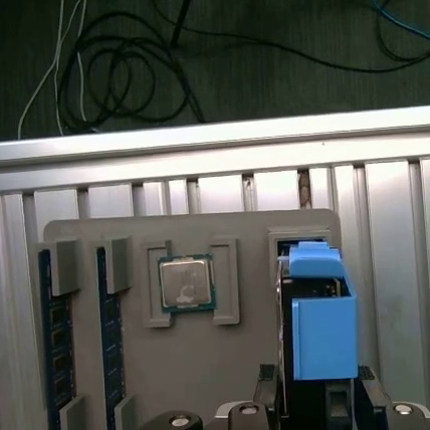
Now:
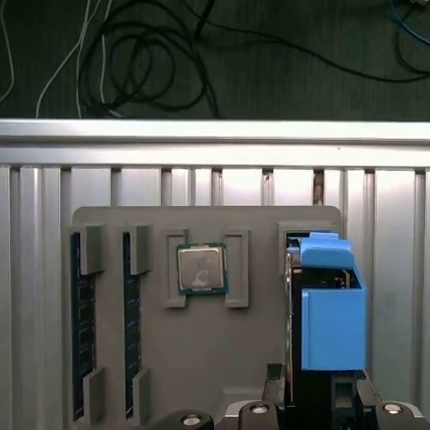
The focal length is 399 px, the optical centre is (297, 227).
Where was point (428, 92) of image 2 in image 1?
[415, 79]
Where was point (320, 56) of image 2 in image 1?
[302, 53]
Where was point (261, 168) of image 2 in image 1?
[241, 173]
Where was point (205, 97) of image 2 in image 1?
[188, 106]
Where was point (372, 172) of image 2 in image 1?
[361, 166]
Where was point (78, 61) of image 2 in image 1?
[56, 81]
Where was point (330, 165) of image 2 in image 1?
[315, 163]
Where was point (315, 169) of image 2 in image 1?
[300, 168]
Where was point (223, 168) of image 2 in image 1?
[200, 177]
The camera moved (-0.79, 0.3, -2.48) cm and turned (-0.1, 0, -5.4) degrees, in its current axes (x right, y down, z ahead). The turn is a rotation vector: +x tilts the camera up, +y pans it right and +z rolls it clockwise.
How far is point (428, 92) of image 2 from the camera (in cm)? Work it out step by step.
In image 1: (415, 79)
Lens distortion: small
Corrected for the turn = (415, 79) rotated by (0.1, 0, 5.4) degrees = (429, 90)
Shift in y = 90 - 92 = -2 px, too small to triangulate
Estimated depth: about 114.7 cm
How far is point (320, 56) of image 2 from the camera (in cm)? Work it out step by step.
In image 1: (302, 53)
Lens distortion: small
Corrected for the turn = (302, 53) rotated by (0.1, 0, 5.4) degrees = (318, 53)
Shift in y = 53 - 56 = -3 px, too small to triangulate
Estimated depth: about 114.4 cm
